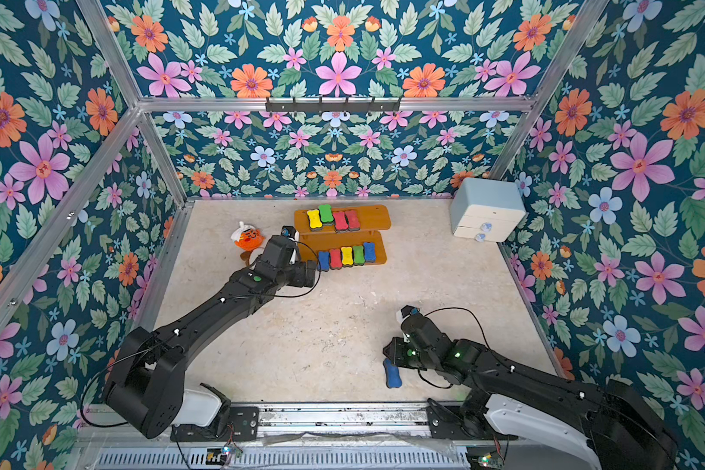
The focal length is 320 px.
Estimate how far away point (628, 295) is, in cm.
70.0
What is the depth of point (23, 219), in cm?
61.8
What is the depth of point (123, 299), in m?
0.929
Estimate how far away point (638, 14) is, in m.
0.671
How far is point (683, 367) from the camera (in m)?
0.593
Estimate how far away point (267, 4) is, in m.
0.763
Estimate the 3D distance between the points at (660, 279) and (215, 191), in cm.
126.9
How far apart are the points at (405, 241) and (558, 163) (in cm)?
48.8
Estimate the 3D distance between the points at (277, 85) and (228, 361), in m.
0.791
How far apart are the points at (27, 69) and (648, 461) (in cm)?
120.1
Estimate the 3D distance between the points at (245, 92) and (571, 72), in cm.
90.3
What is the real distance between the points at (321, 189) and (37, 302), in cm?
89.3
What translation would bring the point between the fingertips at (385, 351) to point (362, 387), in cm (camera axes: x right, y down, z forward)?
-6.6, 7.8, -3.9
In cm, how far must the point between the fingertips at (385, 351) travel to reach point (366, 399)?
12.9
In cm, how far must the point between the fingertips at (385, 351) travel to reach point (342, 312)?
16.1
